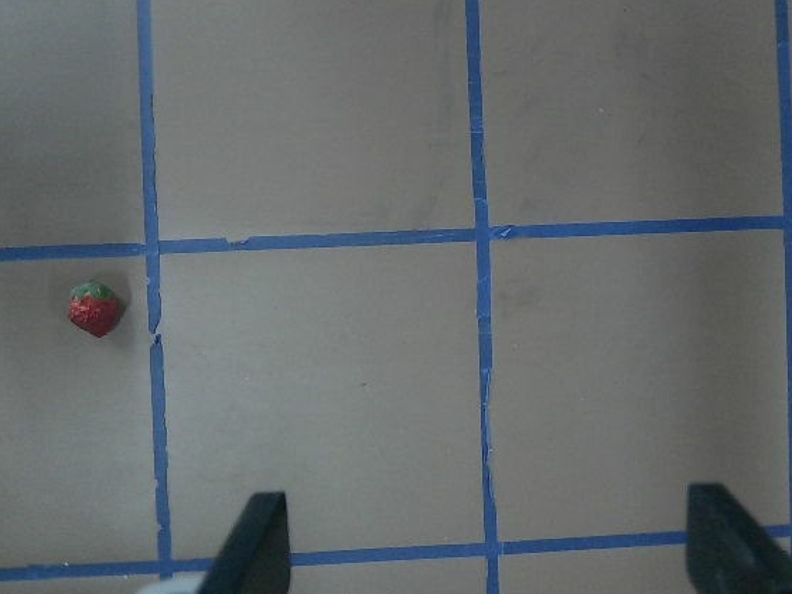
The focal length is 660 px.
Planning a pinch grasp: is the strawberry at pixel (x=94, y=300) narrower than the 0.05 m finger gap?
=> Yes
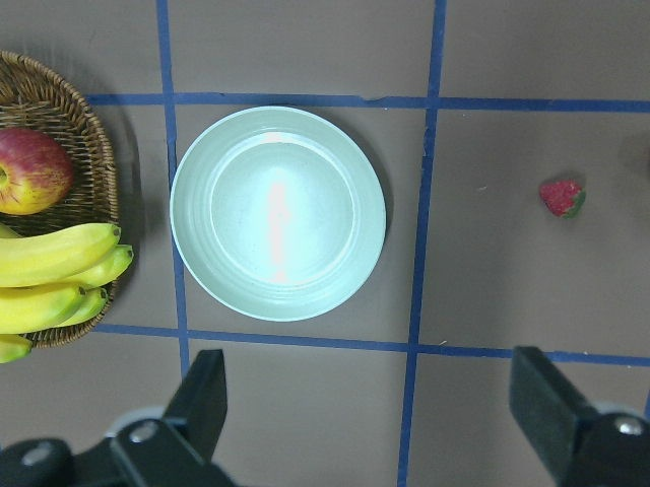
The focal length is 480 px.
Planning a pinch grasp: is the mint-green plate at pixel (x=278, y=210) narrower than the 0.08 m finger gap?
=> No
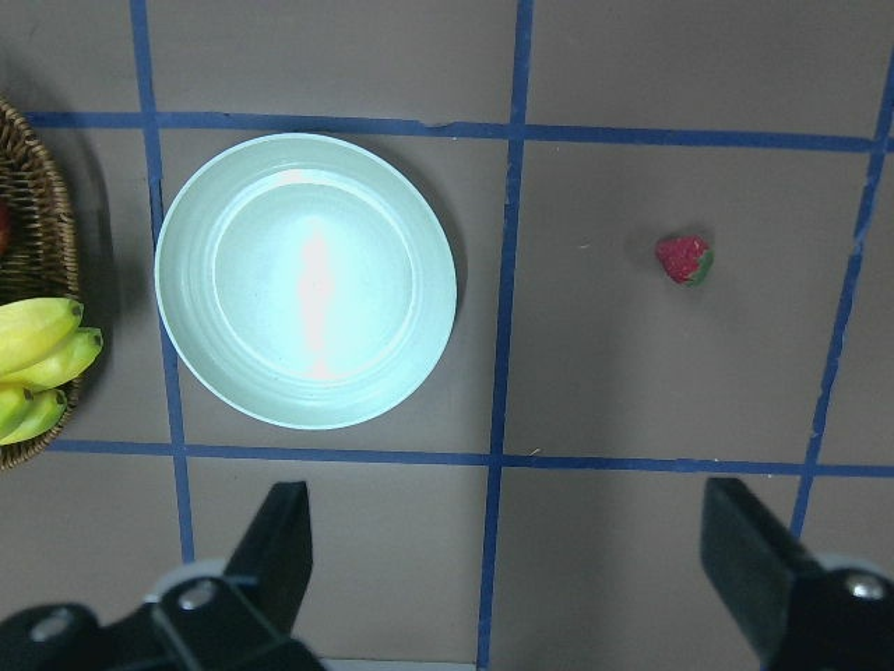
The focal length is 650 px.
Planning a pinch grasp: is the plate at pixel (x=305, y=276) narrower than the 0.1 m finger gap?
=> No
